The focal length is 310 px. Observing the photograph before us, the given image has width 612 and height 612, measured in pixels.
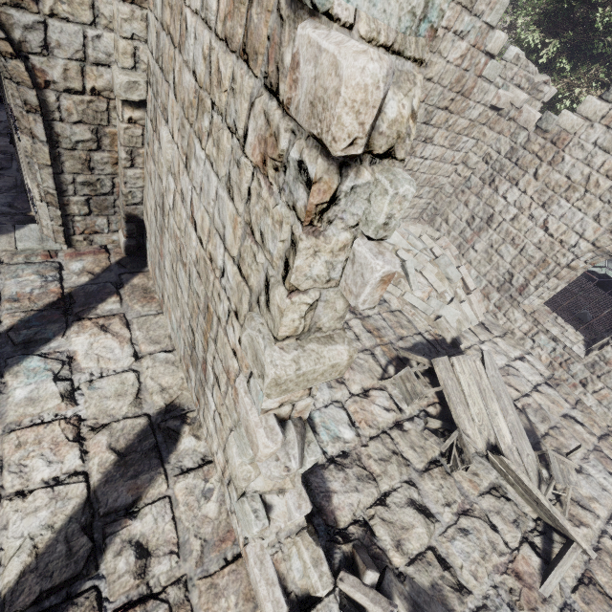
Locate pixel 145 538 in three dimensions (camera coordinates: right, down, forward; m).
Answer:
(-1.89, 2.75, 3.62)

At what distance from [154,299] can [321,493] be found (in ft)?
14.8

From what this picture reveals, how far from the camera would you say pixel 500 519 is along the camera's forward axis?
5.28 m

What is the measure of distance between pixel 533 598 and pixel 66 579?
625cm

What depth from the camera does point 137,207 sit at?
5820mm

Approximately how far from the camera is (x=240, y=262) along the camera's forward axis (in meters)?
2.45

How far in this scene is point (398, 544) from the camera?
4.48 meters

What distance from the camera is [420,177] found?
9.63 meters

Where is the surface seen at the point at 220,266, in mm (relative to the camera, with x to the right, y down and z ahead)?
(-794, -368, 2840)

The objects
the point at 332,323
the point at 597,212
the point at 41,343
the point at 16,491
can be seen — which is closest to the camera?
the point at 332,323

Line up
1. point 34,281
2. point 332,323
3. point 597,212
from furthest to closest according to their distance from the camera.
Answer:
point 597,212 → point 34,281 → point 332,323

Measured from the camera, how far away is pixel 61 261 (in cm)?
583

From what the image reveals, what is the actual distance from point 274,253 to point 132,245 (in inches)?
217

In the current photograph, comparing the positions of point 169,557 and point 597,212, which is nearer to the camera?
point 169,557

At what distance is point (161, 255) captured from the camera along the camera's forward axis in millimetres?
5039

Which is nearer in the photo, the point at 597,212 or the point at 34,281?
the point at 34,281

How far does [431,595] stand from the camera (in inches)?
165

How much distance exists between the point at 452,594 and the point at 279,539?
9.31 ft

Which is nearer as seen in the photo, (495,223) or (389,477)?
(389,477)

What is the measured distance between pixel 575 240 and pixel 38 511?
11.9 m

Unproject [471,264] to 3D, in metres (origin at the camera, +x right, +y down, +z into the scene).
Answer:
(5.64, -1.41, 10.41)

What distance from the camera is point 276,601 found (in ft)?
10.3

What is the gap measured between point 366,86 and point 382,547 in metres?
5.43
